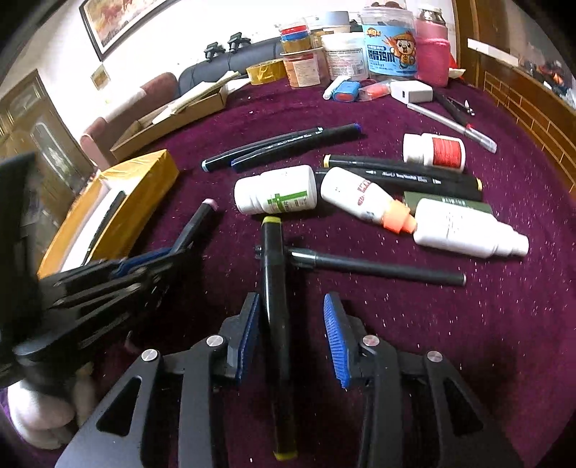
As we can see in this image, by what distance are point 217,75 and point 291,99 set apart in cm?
131.1

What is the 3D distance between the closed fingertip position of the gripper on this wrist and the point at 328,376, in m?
0.049

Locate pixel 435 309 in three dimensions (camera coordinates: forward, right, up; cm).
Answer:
(10.7, 8.7, -3.9)

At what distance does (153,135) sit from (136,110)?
1224 millimetres

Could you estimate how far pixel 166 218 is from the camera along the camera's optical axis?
0.706 feet

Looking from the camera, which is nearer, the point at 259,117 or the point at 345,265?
the point at 345,265

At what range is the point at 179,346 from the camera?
0.430 ft

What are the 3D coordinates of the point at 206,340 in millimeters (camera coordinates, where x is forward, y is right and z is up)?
(76, -32, -38)

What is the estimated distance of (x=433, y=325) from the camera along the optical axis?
103 mm

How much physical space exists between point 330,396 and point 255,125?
33.2cm

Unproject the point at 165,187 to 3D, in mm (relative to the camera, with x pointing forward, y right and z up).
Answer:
(229, -148, 67)

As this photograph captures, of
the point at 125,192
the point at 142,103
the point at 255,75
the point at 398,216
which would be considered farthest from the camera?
the point at 142,103

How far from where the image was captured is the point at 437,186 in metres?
0.139

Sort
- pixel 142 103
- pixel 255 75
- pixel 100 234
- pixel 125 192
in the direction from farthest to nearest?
pixel 142 103, pixel 255 75, pixel 125 192, pixel 100 234

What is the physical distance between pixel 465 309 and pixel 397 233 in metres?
0.070

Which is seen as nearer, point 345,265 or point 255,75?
point 345,265

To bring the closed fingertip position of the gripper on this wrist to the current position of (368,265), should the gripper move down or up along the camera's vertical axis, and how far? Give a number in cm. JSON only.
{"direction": "up", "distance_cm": 2.3}

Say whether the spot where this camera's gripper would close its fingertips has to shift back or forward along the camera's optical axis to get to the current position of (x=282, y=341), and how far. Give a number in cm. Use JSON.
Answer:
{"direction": "back", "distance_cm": 3.0}

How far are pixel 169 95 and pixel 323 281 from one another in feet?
6.361

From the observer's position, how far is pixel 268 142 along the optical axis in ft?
0.739

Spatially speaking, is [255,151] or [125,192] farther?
[125,192]

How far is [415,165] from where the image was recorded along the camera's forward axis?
0.511ft

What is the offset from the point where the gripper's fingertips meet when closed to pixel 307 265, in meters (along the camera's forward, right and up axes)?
(0.011, 0.010, 0.023)

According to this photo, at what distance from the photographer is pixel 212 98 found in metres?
0.351

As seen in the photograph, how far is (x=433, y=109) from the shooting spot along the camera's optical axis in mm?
230

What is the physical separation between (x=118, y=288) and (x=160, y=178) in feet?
0.548

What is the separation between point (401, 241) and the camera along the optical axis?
13.8 cm
